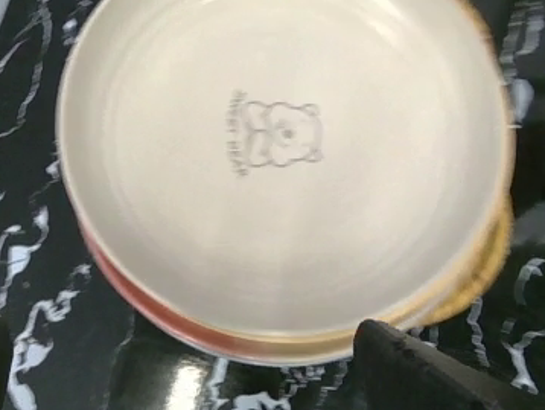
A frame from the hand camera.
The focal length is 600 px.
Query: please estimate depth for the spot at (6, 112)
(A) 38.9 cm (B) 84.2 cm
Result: (A)
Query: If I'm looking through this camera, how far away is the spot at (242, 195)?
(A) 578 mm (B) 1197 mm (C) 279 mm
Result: (C)
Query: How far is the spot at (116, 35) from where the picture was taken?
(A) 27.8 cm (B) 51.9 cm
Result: (A)
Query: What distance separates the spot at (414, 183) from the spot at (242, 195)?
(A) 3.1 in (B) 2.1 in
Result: (A)
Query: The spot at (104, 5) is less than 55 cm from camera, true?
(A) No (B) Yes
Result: (B)
